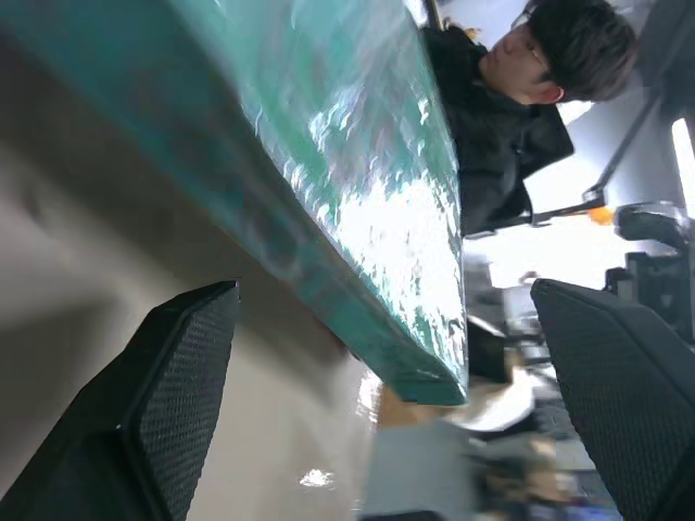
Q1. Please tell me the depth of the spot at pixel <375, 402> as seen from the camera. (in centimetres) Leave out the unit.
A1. 23.7

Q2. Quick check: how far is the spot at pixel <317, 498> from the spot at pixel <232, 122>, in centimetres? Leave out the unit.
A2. 14.3

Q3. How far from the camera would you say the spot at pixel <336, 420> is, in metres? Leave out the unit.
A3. 0.186

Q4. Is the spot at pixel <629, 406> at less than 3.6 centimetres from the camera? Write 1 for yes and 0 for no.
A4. 0

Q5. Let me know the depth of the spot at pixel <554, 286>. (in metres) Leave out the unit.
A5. 0.092

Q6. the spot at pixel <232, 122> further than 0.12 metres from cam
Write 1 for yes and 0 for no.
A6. 0

